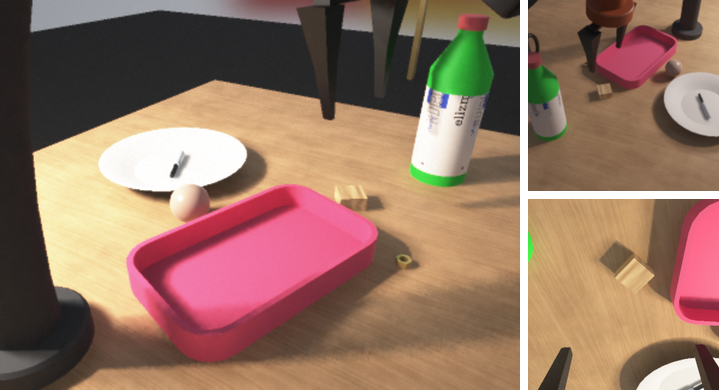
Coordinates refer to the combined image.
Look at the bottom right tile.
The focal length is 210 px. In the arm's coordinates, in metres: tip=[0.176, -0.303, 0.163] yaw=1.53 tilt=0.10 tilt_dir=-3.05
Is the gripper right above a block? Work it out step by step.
Block: pixel (634, 273)
Where the gripper would land: (631, 284)
Error right in the picture ≈ 0.003 m
Error up in the picture ≈ 0.013 m
Picture right, in the arm's axes = (cos(yaw), sin(yaw)) = (cos(1.53), sin(1.53)) = (0.041, 0.999)
Picture up, in the arm's axes = (-sin(yaw), cos(yaw)) = (-0.999, 0.041)
Move = error right × picture right + error up × picture up = 0.003 × (0.041, 0.999) + 0.013 × (-0.999, 0.041) = (-0.013, 0.004) m
Target = tip + move = (0.176, -0.303) + (-0.013, 0.004) = (0.163, -0.299) m
Length of the move = √((-0.013)² + 0.004²) = 0.014 m
Lined up (within 0.02 m)? 0.014 < 0.02, so yes
